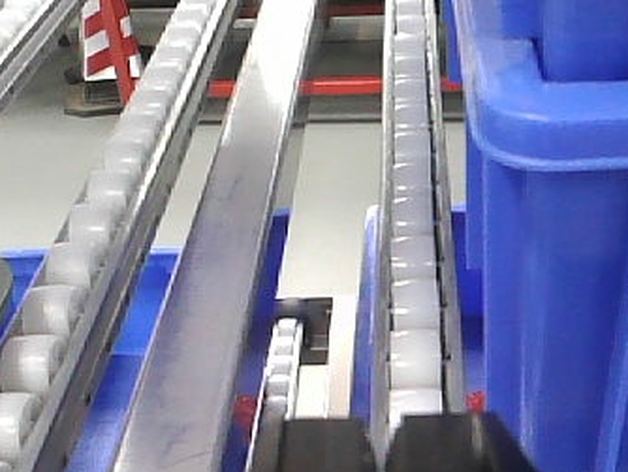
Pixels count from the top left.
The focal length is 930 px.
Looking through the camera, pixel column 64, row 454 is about 40.2 centimetres away.
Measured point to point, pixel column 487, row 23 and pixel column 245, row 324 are 17.7 centimetres apart.
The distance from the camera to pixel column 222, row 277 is 41.3 centimetres.
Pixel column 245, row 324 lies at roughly 39.0 centimetres from the camera.
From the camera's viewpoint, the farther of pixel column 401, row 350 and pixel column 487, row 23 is pixel column 401, row 350.
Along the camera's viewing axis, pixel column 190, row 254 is 43.1 centimetres out.
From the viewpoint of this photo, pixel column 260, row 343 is 40.0 centimetres away.
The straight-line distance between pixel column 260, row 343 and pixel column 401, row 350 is 6.6 centimetres.
